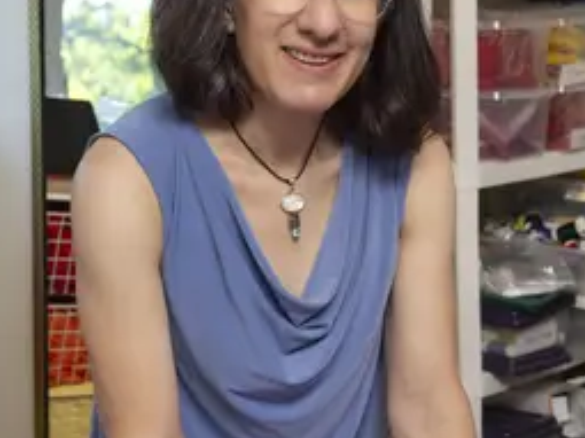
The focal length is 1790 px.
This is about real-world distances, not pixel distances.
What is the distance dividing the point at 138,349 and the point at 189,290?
0.10 m

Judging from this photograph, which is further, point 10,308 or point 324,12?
point 10,308

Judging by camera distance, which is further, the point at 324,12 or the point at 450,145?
the point at 450,145

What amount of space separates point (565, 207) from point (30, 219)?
93cm

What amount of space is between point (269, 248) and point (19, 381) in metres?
1.27

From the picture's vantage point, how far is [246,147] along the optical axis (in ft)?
5.92

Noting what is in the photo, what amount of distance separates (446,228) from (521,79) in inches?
42.3

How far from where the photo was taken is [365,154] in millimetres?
1859

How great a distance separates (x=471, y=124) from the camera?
277cm

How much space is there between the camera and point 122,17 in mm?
2736

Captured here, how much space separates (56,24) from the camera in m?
2.78

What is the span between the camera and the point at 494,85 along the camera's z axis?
9.43 ft

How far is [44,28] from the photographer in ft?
9.13

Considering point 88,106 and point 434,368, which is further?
point 88,106

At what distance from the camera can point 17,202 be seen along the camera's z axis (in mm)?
2909

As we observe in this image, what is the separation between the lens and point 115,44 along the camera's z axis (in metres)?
2.75

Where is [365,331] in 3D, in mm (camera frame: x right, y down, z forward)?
(74, 114, 1818)

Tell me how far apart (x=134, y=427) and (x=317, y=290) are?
235mm

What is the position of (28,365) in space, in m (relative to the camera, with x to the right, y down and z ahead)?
(-0.42, 0.24, 2.95)

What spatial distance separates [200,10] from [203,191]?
17cm

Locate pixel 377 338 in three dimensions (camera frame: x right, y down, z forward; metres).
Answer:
(0.09, 0.12, 1.84)
